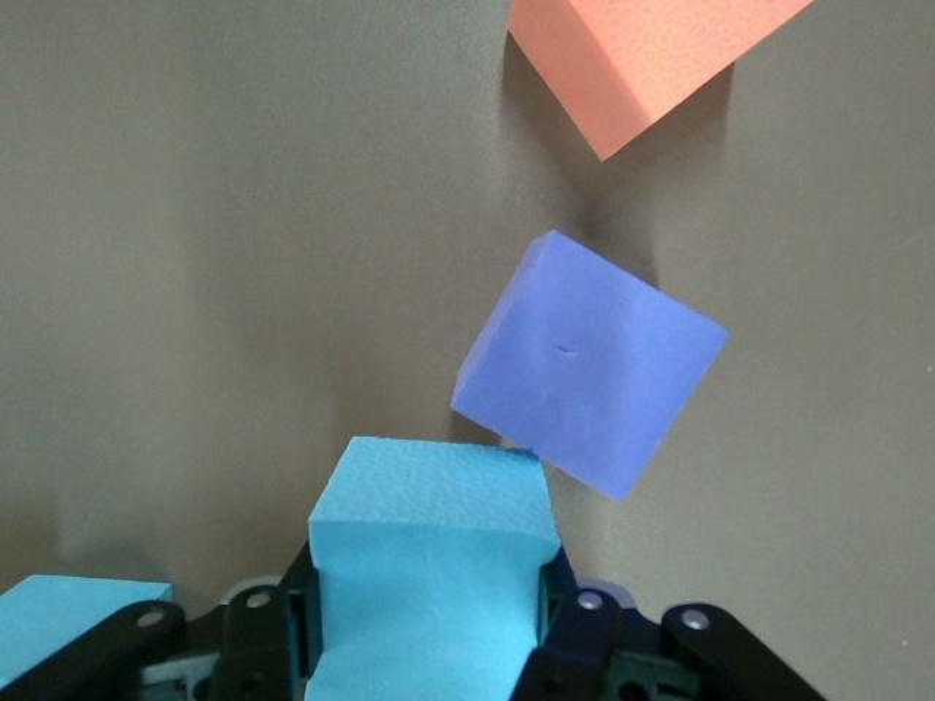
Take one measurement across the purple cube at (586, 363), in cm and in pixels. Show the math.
True size ~ 5.9 cm
Edges: (534, 453), (636, 278)
Size in pixels = sqrt((636 - 534)**2 + (453 - 278)**2) = 203 px
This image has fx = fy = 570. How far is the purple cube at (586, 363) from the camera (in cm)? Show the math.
Distance from the camera = focal length * true size / size in pixels = 570 * 5.9 / 203 = 16.6 cm
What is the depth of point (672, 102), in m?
0.151
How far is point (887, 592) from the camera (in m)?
0.241
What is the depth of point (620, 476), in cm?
17.1
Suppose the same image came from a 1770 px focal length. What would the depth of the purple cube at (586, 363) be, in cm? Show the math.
Distance from the camera = focal length * true size / size in pixels = 1770 * 5.9 / 203 = 51.4 cm
